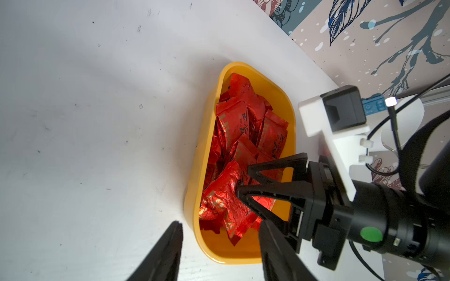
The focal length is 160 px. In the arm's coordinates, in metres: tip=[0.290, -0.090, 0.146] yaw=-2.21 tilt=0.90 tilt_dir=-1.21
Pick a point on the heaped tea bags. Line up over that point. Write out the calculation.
Heaped tea bags: at (234, 114)
Spot straight below the gripper: (164, 202)
Offset right in the image ≈ 0.059 m
Offset up in the image ≈ 0.103 m
Image right, in the arm's axes = (cos(yaw), sin(yaw)) = (cos(-2.21), sin(-2.21)) = (-0.597, -0.803)
Image up, in the arm's axes = (-sin(yaw), cos(yaw)) = (0.803, -0.597)
Move = offset right · image right + offset up · image up = 0.059 · (-0.597, -0.803) + 0.103 · (0.803, -0.597) = (0.047, -0.109) m
Goal = tip + move = (0.290, -0.090) + (0.047, -0.109) = (0.337, -0.199) m
Length of the move = √(0.047² + (-0.109)²) = 0.119 m
Lined up already (within 0.02 m)? 0.119 ≥ 0.02, so no
